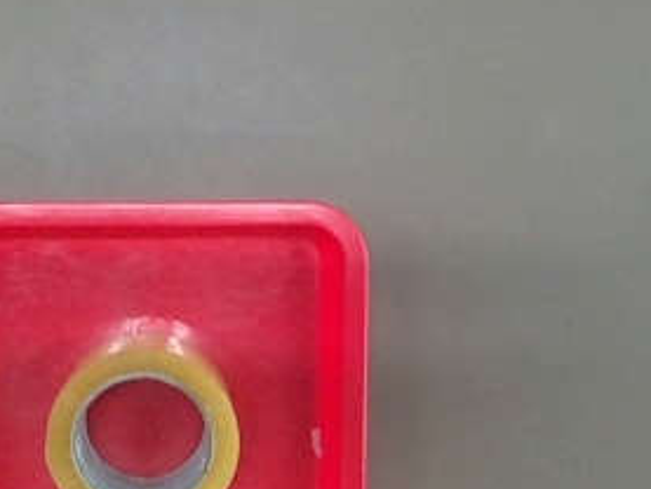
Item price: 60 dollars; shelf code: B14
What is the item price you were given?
60 dollars
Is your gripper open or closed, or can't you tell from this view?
Can't tell, gripper not visible
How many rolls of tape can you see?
You can see one roll of tape.
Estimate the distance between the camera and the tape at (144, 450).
The camera is 0.573 m from the tape at (144, 450).
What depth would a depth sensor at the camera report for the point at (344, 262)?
That's 0.557 m.
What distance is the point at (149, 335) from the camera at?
It's 0.560 m away.
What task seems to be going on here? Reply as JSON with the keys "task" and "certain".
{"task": "possibly picking up a roll of tape from a red tray or placing it there", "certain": false}
